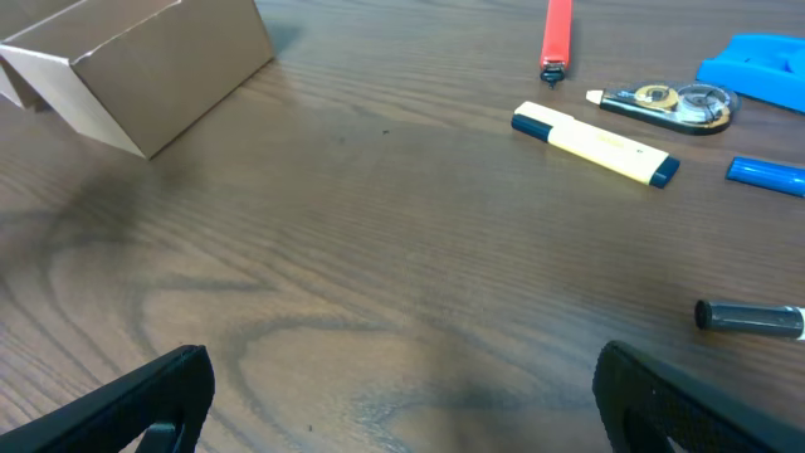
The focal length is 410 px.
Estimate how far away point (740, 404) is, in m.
0.064
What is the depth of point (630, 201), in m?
0.262
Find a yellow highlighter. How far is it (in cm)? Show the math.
Position in the image: (638, 161)
Edges: (515, 112), (671, 174)
Apparent size = sqrt((671 - 515)^2 + (174 - 112)^2) = 168 px
Actual size ≈ 11.5 cm
Depth = focal length * actual size / apparent size = 410 * 11.5 / 168 = 28.1 cm
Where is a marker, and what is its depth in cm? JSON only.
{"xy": [722, 316], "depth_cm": 19.5}
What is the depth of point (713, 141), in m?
0.282
